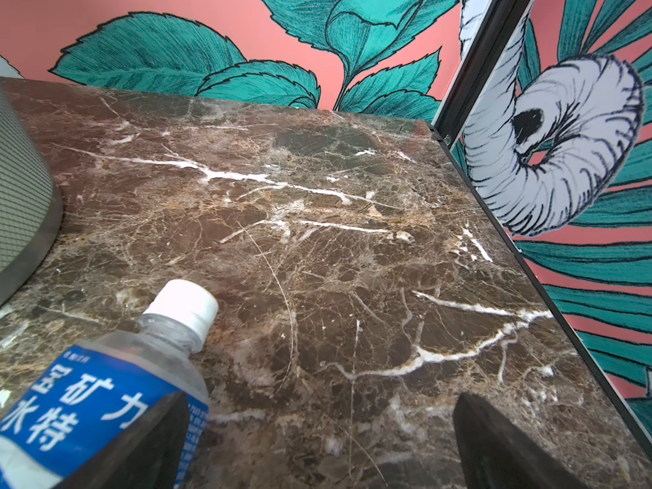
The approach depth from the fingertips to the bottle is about 0.5 cm.
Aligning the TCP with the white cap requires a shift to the left.
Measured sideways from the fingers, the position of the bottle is 7.0 cm to the left.
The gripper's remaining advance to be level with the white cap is 4.7 cm.
